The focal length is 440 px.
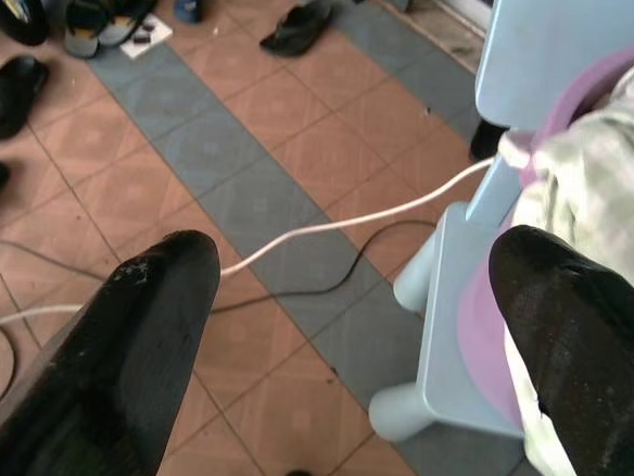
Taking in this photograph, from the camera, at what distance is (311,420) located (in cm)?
78.5

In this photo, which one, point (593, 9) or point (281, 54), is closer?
point (593, 9)

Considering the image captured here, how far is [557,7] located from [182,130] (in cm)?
83.9

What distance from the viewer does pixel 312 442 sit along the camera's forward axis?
77.0 centimetres

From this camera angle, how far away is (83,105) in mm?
1033

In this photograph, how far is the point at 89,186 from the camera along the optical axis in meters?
0.955

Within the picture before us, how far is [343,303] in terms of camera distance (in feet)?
2.839

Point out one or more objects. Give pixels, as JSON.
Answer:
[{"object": "white cable", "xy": [339, 224]}]

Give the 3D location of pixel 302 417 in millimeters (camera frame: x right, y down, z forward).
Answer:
(-26, 319, 786)

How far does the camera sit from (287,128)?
1.014m

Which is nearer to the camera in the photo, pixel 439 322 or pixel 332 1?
pixel 439 322

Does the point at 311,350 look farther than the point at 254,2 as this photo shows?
No

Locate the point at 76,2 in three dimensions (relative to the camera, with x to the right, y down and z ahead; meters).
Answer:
(-0.605, -0.592, 1.105)

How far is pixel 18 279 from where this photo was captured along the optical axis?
2.870 ft

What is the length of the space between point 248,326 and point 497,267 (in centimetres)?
78.5

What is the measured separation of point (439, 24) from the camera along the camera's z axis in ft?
3.730

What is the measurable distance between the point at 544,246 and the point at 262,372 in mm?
783

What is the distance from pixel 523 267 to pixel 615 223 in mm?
176
